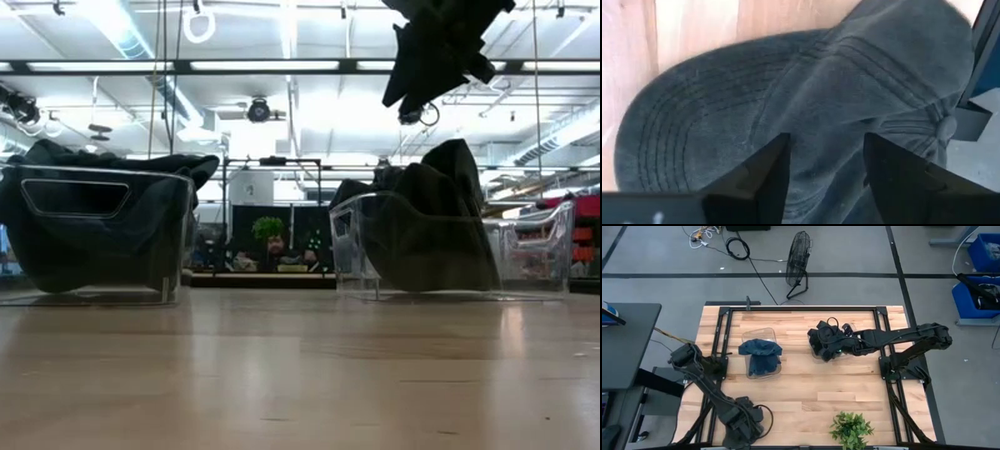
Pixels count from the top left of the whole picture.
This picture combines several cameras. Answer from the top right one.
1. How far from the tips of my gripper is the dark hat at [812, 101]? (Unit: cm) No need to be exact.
3 centimetres
